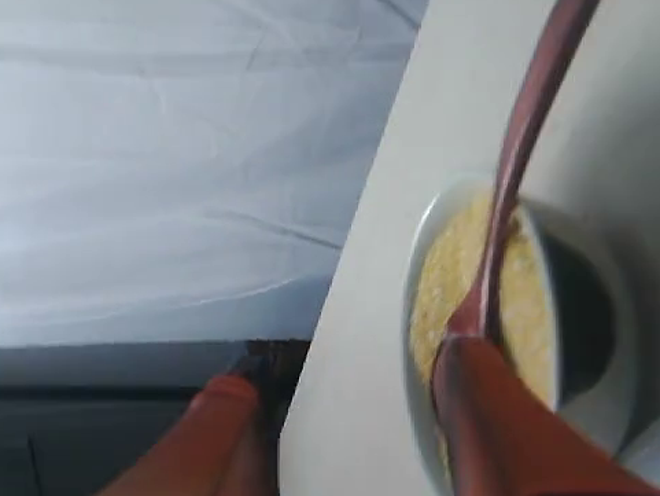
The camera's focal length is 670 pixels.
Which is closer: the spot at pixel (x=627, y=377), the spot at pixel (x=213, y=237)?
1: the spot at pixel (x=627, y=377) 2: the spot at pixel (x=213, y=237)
1
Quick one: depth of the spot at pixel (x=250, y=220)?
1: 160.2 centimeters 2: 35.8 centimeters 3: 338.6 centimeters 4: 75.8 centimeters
4
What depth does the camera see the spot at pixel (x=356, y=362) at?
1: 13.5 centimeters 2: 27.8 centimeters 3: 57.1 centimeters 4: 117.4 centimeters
3
